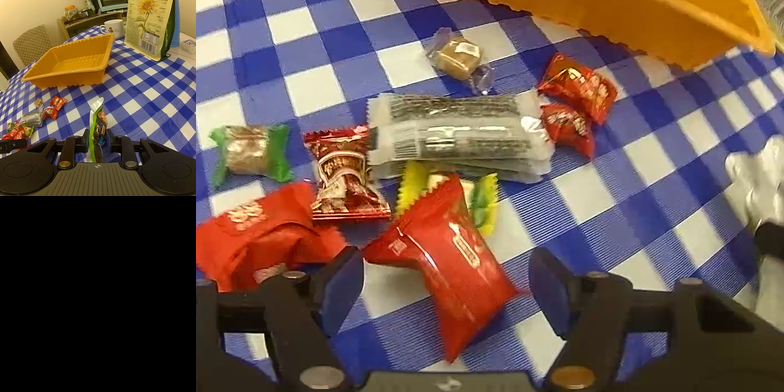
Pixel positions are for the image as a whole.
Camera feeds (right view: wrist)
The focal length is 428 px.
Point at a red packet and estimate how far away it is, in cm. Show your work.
Pixel: (453, 264)
Edge pixels: (405, 210), (492, 319)
Span in the image = √((492 − 405)² + (319 − 210)²) = 139 px
True span ≈ 5.3 cm
Depth = focal length × true span / span in the image = 428 × 5.3 / 139 = 16.3 cm
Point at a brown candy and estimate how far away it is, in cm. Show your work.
Pixel: (455, 54)
Edge pixels: (428, 41), (490, 74)
Span in the image = √((490 − 428)² + (74 − 41)²) = 70 px
True span ≈ 4.1 cm
Depth = focal length × true span / span in the image = 428 × 4.1 / 70 = 25.1 cm
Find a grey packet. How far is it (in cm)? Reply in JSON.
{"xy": [459, 132], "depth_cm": 19.9}
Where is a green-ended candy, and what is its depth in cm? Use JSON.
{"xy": [249, 149], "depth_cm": 18.8}
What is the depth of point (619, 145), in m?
0.237
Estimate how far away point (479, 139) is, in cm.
20.0
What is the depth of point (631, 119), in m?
0.248
